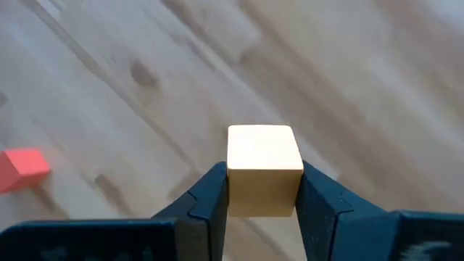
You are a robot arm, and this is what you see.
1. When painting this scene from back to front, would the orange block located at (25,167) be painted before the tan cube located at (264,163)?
yes
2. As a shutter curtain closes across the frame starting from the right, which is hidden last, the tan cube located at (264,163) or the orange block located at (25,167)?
the orange block
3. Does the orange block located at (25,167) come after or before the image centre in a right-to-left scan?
after
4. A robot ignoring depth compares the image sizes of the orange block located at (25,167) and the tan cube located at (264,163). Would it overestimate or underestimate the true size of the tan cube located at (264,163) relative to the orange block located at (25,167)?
overestimate
